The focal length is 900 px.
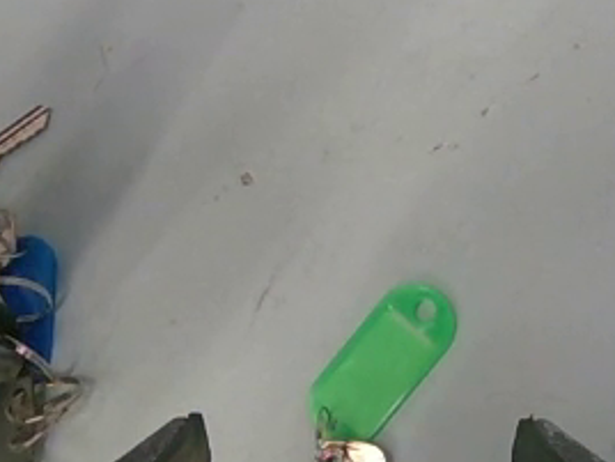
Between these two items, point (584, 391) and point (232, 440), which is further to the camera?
point (232, 440)

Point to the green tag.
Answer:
(386, 355)

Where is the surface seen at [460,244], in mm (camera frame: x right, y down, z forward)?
(41, 4, 239)

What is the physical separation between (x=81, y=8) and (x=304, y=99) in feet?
0.30

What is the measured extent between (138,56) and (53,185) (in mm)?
49

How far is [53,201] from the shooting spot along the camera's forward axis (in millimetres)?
292

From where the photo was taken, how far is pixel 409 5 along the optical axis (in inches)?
10.44

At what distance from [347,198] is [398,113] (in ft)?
0.09

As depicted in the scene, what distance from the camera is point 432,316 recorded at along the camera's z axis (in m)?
0.23

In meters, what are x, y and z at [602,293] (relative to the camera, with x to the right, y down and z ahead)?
(0.074, 0.016, 0.222)

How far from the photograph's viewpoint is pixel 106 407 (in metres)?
0.26

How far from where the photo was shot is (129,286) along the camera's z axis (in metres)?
0.27

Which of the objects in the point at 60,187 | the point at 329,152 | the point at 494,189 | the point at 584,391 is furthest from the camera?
the point at 60,187

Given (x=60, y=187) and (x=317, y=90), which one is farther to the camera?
(x=60, y=187)

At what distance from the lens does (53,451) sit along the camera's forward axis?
0.27 m

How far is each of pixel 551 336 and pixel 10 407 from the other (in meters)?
0.16

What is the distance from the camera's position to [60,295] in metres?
0.28

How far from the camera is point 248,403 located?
0.812ft
